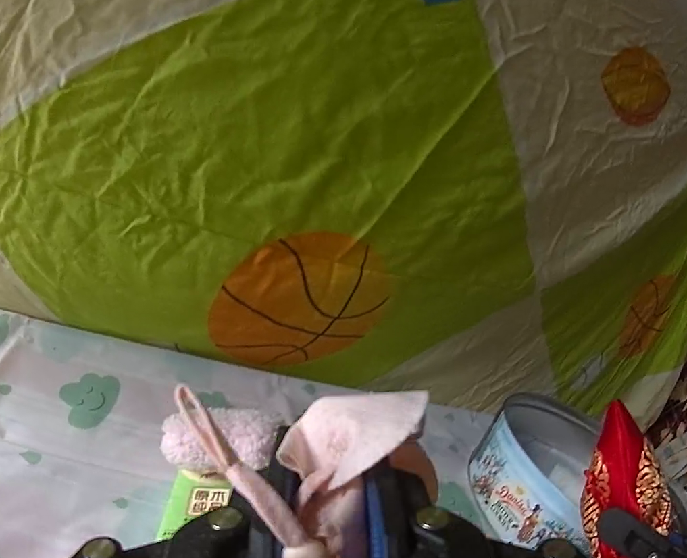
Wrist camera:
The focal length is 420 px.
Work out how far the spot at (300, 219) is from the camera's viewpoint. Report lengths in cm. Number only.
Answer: 30.5
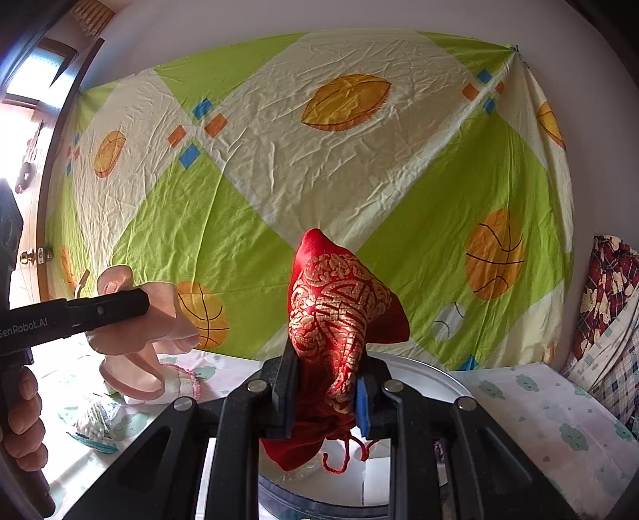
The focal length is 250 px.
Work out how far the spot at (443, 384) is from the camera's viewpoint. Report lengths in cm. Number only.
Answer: 27.7
